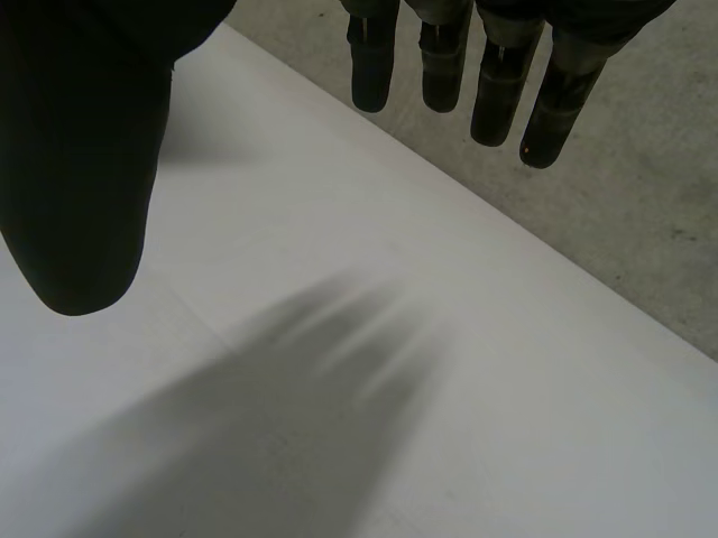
1. Is the point at 315,380 farther from the camera than the point at 687,35? True or false?
False
2. Find the depth of the point at 265,269. No need to be exact.
26 cm
3. Which object, the point at 315,480 or the point at 296,94, has more distance to the camera?
The point at 296,94
4. Which object has the greater depth, the point at 351,262 or the point at 436,443?
The point at 351,262
5. how far is the point at 296,94 from the point at 315,380 in real life
No need to be exact.
53 cm
